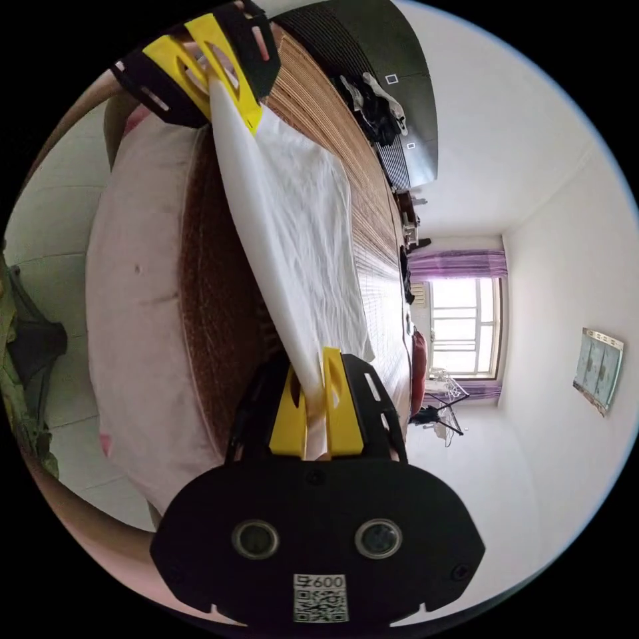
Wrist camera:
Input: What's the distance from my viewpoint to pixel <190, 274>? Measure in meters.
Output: 0.120 meters.
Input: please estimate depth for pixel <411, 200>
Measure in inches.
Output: 86.6 inches.
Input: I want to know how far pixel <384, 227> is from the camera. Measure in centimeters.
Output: 81.9 centimeters.
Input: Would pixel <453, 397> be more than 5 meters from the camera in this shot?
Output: Nope.
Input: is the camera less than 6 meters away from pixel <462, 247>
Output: Yep.
